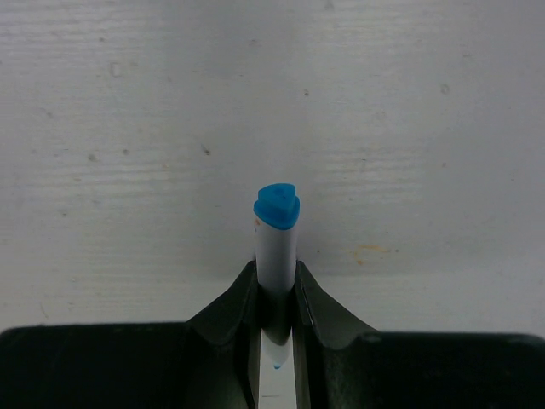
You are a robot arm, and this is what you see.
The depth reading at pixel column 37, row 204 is 13.4 cm.
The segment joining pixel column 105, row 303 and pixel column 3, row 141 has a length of 8.1 cm.
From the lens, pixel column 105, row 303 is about 15.9 cm away.
